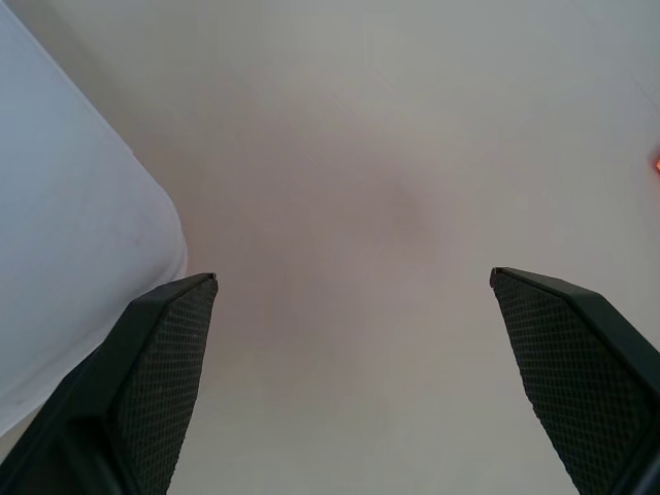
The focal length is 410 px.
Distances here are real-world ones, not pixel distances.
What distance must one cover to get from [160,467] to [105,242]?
0.046 meters

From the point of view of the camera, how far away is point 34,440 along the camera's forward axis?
0.054 m

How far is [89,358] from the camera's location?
0.062 metres

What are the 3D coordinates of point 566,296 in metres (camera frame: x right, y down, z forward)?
(0.044, 0.009, 0.073)

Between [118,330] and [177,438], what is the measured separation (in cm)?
2.4

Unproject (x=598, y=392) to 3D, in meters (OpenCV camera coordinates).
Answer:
(0.044, 0.023, 0.064)

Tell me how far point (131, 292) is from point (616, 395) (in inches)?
3.47

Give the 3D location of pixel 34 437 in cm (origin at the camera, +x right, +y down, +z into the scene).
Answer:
(-3.9, 2.6, 5.4)

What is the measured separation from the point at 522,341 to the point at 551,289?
0.65 inches

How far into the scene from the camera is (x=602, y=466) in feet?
0.207

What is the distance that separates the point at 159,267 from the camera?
89 mm

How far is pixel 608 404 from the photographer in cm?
6.2

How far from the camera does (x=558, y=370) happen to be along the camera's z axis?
74 millimetres

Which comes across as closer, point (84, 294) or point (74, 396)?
point (74, 396)

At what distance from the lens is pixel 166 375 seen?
0.069 metres

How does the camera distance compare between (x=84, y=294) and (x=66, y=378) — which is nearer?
(x=66, y=378)

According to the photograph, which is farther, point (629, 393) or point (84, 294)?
point (84, 294)

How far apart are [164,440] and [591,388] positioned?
0.234 ft

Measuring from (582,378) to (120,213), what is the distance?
0.310 ft

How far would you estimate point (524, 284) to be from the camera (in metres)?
0.087

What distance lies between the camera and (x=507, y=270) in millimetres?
96
